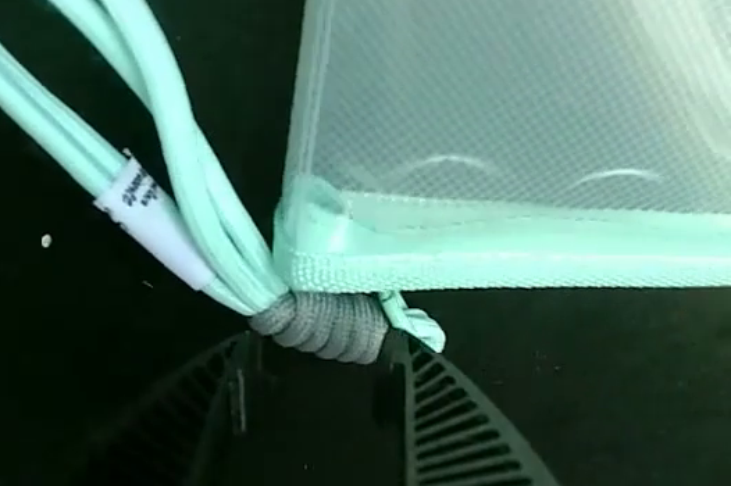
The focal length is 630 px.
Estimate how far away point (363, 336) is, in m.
0.153
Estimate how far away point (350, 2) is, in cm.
12.1
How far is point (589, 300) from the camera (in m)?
0.157
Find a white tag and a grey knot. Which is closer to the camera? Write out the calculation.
White tag: at (136, 202), depth: about 12.8 cm
Grey knot: at (343, 327), depth: about 15.1 cm
Depths: 12.8 < 15.1
Answer: white tag
